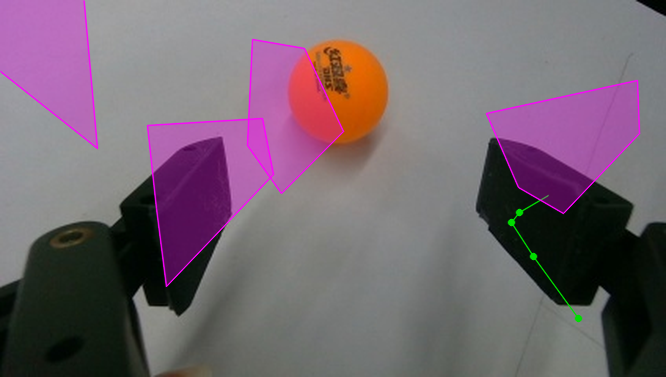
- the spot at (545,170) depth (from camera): 3 inches
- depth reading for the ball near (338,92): 5 inches
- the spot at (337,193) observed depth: 6 inches
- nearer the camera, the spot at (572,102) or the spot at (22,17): The spot at (22,17)
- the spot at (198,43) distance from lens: 6 inches
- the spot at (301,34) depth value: 7 inches
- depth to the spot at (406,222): 6 inches
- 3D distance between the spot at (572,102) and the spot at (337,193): 6 inches
